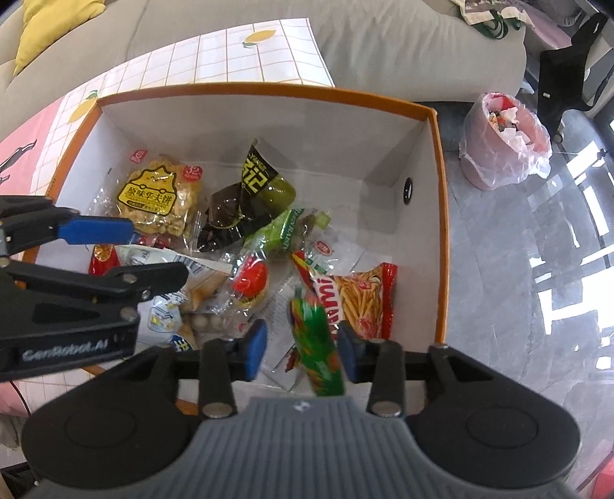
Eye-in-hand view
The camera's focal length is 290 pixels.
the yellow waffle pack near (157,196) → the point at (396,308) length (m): 0.231
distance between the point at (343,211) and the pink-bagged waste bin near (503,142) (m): 0.540
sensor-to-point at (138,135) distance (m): 0.232
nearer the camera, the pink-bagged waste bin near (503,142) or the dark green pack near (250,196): dark green pack
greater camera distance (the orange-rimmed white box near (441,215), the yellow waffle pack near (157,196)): yellow waffle pack
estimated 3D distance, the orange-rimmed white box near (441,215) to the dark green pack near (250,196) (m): 0.145
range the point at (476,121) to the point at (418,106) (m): 0.583
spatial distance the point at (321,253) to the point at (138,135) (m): 0.214
